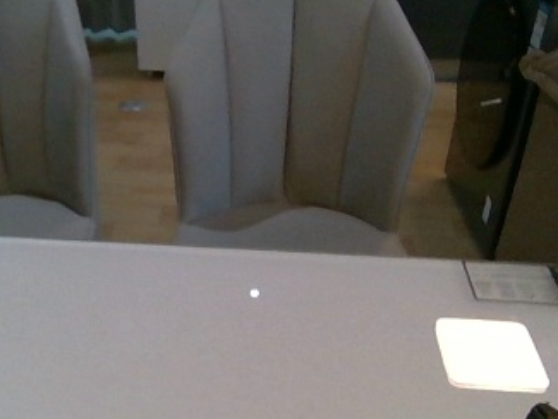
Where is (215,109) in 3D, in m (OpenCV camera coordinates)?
(-0.116, -0.179, 1.243)

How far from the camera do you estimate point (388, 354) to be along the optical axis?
2.200 feet

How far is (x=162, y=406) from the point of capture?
58.4 centimetres

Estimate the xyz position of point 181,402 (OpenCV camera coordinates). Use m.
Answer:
(-0.086, 0.171, 0.590)

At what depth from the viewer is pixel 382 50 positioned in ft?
3.905

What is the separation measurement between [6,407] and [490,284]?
52.8cm

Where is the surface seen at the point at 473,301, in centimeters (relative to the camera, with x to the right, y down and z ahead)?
(20.5, 10.0, 76.0)

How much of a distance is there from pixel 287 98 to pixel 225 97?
0.116 meters

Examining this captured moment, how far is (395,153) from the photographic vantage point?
4.027 ft

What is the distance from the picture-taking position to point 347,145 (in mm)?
1274

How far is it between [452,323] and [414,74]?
56.8 centimetres

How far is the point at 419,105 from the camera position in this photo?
46.83 inches

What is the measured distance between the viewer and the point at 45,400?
0.577 meters

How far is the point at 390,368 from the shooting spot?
65.3cm

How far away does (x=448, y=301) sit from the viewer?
75.7 centimetres
